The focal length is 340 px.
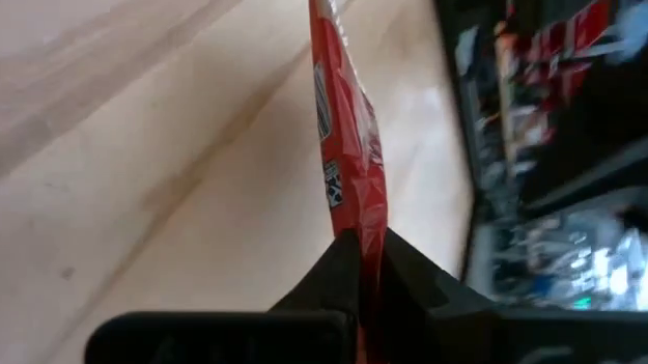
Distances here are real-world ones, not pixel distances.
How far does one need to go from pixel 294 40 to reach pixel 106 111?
4.69 inches

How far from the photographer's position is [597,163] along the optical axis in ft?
0.504

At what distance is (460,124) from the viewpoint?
1.899 ft

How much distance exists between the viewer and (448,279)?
70 millimetres

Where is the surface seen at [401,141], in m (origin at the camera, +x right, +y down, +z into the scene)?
(0.080, -0.041, 0.345)

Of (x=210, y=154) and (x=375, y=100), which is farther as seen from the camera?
(x=375, y=100)

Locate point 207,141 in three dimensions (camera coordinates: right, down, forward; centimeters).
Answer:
(-5.2, -1.8, 15.0)

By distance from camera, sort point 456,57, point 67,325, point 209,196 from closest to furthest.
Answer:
point 67,325
point 209,196
point 456,57

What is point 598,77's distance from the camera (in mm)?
166

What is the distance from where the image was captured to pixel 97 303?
0.371 feet

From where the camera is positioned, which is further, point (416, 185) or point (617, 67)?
point (416, 185)

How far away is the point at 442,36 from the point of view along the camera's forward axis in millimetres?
477

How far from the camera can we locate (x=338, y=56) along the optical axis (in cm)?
10.7

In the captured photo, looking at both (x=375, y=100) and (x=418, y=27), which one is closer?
(x=375, y=100)

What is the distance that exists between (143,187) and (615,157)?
7.99 inches

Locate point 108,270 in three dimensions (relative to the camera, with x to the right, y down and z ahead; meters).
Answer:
(-0.075, 0.031, 0.116)

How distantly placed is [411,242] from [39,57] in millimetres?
341

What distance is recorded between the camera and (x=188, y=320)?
0.035 metres

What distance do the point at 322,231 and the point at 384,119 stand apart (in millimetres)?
134

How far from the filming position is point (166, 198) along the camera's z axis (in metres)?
0.134

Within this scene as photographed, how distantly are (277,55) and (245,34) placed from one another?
24 mm

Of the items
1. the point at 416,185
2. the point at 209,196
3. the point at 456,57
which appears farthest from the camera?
the point at 456,57

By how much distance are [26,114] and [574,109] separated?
0.745ft
